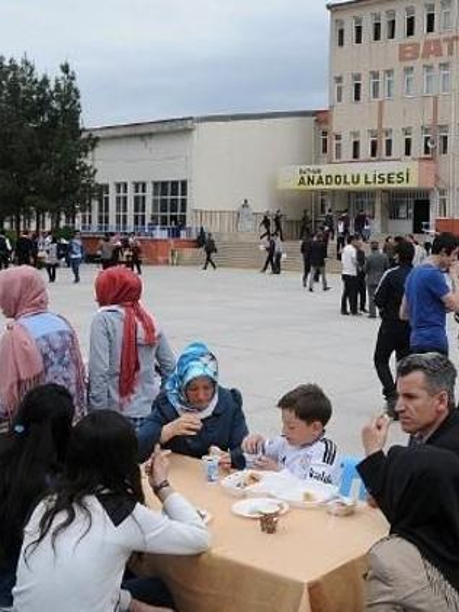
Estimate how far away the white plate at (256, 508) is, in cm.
372.5
